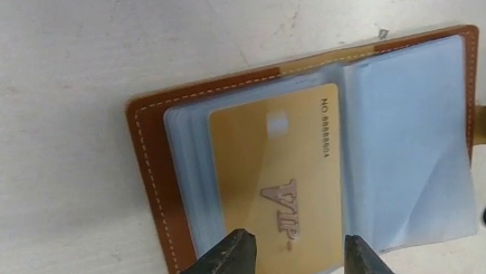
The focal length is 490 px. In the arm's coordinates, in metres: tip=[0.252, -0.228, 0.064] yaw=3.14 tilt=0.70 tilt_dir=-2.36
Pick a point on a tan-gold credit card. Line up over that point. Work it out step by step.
Tan-gold credit card: pixel (278, 194)
Where the gripper would land: (242, 192)
Gap right in the picture ≈ 0.015 m
Gap up in the picture ≈ -0.004 m
Picture right, in the arm's axes = (cos(yaw), sin(yaw)) = (cos(3.14), sin(3.14)) = (-1.000, 0.002)
Picture up, in the arm's axes = (-sin(yaw), cos(yaw)) = (-0.002, -1.000)
Move = gap right × picture right + gap up × picture up = 0.015 × (-1.000, 0.002) + (-0.004) × (-0.002, -1.000) = (-0.015, 0.004) m
Goal = tip + move = (0.252, -0.228) + (-0.015, 0.004) = (0.237, -0.224) m
Distance to move = √((-0.015)² + 0.004²) = 0.016 m
Lined up to begin with (within 0.02 m)? 0.016 < 0.02, so yes
